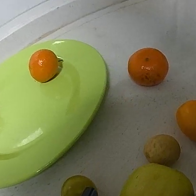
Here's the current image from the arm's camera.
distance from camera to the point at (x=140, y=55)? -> About 8 in from the camera.
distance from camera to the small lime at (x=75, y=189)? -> About 5 in from the camera.
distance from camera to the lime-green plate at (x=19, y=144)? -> About 8 in from the camera.
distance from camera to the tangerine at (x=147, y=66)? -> About 8 in from the camera.
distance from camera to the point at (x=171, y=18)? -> About 13 in from the camera.
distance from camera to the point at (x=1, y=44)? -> About 13 in from the camera.
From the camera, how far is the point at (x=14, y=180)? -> Maybe 6 in.
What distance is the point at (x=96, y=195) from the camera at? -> Around 4 in.
